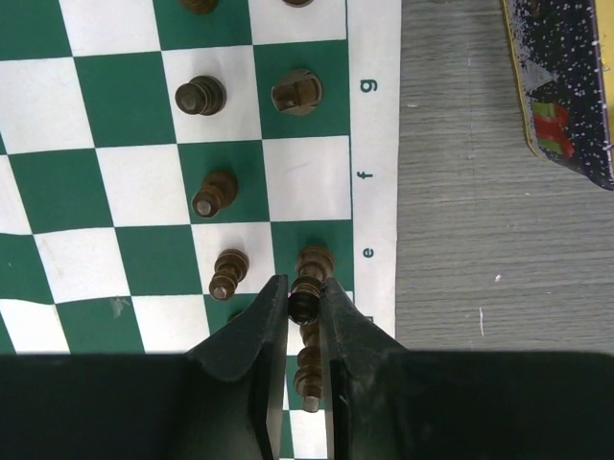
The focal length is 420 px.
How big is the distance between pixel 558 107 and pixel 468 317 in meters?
0.107

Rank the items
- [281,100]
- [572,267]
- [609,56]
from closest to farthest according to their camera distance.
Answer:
[281,100], [609,56], [572,267]

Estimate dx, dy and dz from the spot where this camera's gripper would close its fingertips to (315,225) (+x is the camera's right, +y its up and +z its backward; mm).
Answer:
(5, 22, -40)

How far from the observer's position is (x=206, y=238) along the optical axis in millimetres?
194

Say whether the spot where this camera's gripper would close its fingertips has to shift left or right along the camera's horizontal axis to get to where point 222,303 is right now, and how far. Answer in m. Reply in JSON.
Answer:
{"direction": "left", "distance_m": 0.040}

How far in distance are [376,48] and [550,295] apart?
5.54 inches

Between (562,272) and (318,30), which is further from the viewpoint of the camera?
(562,272)

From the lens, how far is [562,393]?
0.103 ft

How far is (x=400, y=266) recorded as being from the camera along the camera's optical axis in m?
0.195

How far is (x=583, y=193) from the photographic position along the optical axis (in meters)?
0.178

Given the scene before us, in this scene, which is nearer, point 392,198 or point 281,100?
point 281,100

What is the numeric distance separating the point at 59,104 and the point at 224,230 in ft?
0.285

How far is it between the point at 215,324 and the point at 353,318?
0.129 meters

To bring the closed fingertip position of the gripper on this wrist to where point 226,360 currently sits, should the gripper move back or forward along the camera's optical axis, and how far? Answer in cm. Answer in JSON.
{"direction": "back", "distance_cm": 7.6}

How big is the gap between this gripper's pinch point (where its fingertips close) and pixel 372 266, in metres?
0.056

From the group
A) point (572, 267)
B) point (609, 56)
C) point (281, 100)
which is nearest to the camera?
point (281, 100)

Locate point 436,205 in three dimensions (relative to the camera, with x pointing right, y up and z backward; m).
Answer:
(0.058, 0.011, -0.184)

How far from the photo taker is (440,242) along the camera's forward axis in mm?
190

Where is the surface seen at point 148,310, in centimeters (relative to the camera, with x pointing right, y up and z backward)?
(-8.0, -4.1, -21.0)

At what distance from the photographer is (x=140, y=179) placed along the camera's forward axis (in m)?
0.186

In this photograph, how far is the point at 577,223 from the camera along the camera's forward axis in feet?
0.602

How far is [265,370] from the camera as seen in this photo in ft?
0.244

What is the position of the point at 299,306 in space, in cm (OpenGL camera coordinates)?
(-0.2, -2.6, -14.1)

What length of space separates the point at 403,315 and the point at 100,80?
6.78 inches

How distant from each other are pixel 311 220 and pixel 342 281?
0.110ft

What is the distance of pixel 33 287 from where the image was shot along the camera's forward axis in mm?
208
